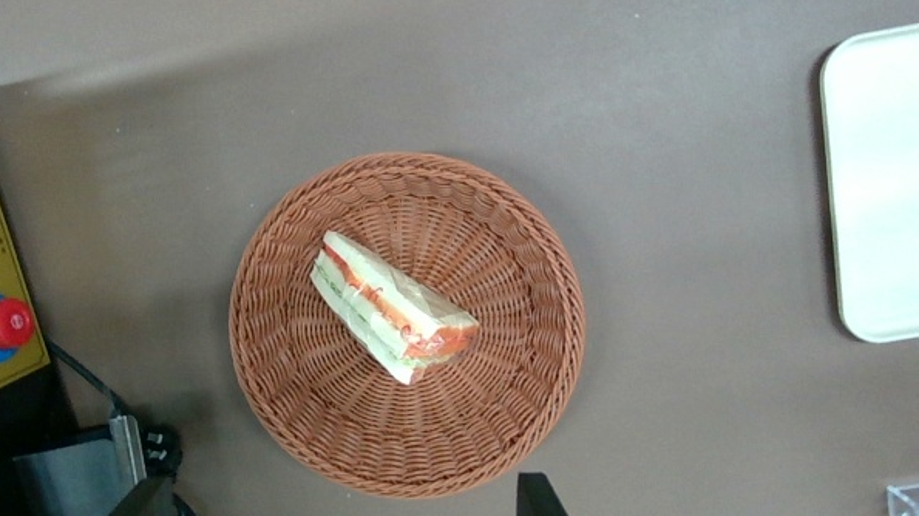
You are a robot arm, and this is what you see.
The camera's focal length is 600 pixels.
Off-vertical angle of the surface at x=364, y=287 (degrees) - 52°
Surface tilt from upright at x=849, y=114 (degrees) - 78°
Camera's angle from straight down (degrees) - 9°
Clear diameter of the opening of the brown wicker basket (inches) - 10.7 inches
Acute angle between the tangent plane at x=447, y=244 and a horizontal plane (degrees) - 5°
